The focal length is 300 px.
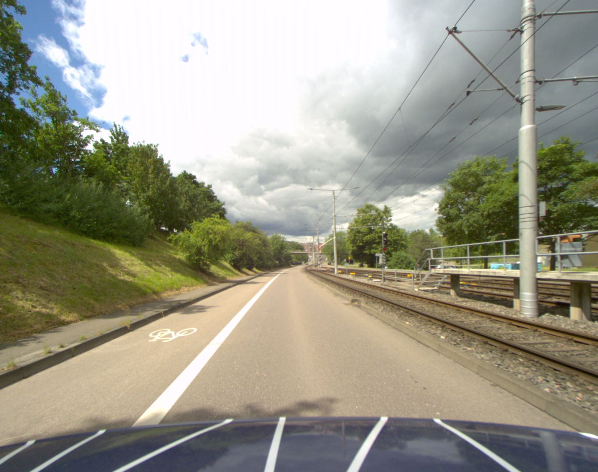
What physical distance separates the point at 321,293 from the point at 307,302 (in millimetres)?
3622

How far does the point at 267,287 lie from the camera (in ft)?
69.0

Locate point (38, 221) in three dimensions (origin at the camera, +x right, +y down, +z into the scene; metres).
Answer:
(-12.95, -0.67, 14.37)

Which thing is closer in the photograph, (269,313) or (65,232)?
(269,313)

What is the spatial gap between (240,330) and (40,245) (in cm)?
847

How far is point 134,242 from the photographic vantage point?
21076 mm

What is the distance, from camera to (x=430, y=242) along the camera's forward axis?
55373mm

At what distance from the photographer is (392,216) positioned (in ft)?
224

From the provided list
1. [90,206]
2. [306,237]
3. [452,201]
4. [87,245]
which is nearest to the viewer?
[87,245]

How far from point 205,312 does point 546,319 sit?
9969 millimetres

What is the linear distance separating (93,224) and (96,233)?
1.95ft

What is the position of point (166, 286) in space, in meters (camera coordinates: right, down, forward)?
(-6.76, 2.58, 14.77)

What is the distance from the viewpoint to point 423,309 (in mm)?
9966

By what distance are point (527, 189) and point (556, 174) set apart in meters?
15.8

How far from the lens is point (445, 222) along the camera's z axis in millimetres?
29226

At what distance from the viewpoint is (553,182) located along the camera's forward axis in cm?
1988

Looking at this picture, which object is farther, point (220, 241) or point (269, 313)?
point (220, 241)

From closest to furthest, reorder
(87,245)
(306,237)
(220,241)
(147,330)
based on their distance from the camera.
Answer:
(147,330) → (87,245) → (220,241) → (306,237)

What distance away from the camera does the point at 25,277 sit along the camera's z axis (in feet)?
26.7

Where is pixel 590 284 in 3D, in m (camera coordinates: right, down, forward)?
(5.94, 1.03, 6.42)

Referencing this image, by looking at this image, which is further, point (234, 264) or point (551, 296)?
point (234, 264)

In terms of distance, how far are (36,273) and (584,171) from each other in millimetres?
28023

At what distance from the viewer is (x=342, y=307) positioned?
35.7 feet
